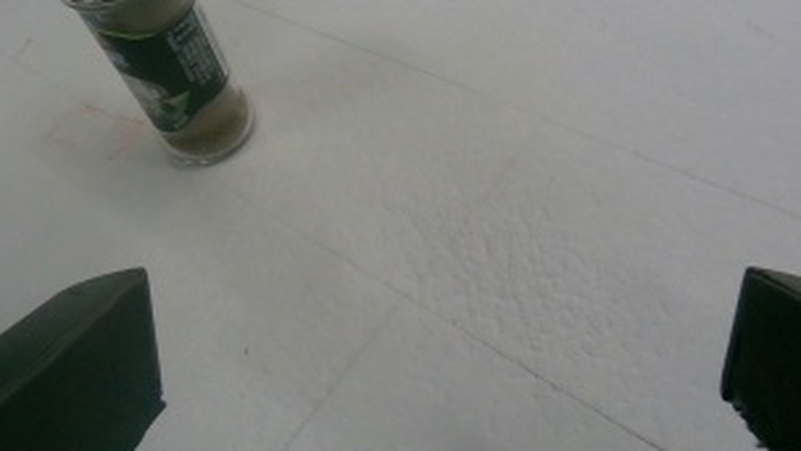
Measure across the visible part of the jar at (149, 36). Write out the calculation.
Actual size ≈ 3.6 cm
Edge pixels: (105, 57), (201, 13)
Size in the image = sqrt((201 - 105)^2 + (57 - 13)^2) = 106 px
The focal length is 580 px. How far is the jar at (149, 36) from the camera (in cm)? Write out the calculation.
Distance = focal length * actual size / size in the image = 580 * 3.6 / 106 = 19.7 cm
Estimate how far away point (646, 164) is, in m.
0.203
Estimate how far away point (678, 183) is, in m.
0.196
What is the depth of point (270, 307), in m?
0.196
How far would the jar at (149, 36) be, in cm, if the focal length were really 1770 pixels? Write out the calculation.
Distance = focal length * actual size / size in the image = 1770 * 3.6 / 106 = 60.1 cm
